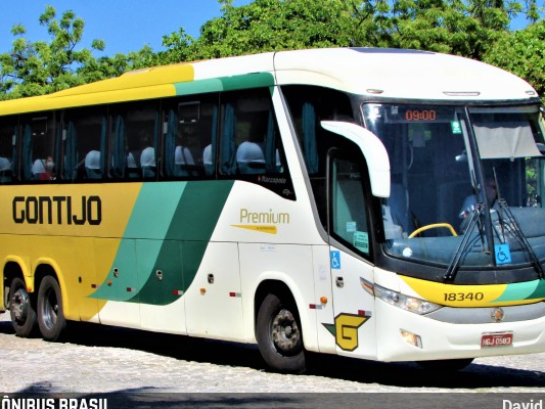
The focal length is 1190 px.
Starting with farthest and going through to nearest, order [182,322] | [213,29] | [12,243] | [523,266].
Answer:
[213,29] → [12,243] → [182,322] → [523,266]

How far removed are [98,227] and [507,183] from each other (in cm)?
707

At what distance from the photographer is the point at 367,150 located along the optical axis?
39.5 feet

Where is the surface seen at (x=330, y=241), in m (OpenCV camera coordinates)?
(0.65, 0.41, 13.14)

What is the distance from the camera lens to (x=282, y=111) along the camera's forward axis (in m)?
13.9

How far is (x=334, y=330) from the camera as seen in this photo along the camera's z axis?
13.1 meters

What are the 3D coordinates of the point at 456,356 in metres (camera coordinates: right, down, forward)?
(1.91, 1.57, 12.29)

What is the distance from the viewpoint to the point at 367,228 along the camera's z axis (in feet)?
41.2

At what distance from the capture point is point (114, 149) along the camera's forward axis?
1727 cm

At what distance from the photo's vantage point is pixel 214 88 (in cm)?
1516

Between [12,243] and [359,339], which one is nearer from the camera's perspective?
[359,339]

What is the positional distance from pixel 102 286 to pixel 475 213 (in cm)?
711

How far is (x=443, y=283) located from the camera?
40.0ft

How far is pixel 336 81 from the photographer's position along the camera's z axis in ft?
42.9

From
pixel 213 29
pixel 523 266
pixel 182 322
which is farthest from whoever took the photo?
pixel 213 29

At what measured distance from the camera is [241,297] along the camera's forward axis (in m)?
14.7

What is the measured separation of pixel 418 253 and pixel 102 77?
125ft

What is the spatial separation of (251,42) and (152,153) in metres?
24.8

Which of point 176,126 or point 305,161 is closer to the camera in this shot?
point 305,161

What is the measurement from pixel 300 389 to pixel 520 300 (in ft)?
8.22

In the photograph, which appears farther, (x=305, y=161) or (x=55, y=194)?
(x=55, y=194)

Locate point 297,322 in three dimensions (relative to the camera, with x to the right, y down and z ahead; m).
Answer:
(0.29, 1.38, 13.83)

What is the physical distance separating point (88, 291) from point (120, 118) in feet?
9.13
